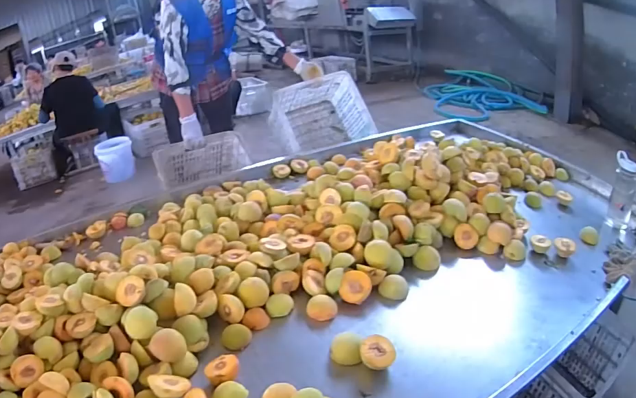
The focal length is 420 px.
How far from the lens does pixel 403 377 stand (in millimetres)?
683

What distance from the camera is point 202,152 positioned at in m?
1.700

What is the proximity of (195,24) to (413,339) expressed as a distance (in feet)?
4.561

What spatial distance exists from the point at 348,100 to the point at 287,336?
1.331m

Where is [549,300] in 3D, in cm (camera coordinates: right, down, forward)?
(56.2, 20.1, 86.8)

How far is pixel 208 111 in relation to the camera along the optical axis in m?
2.030

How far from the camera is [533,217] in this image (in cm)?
113.2

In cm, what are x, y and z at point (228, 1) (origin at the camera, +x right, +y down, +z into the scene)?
(-31.1, -82.1, 157.5)

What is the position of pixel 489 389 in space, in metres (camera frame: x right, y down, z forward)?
(0.321, 0.305, 0.644)

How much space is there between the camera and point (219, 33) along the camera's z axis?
163.1 centimetres

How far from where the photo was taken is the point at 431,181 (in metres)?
1.126

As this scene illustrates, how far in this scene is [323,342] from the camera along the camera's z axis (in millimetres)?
765

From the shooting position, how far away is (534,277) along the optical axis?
935 mm

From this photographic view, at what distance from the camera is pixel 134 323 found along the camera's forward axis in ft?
2.300
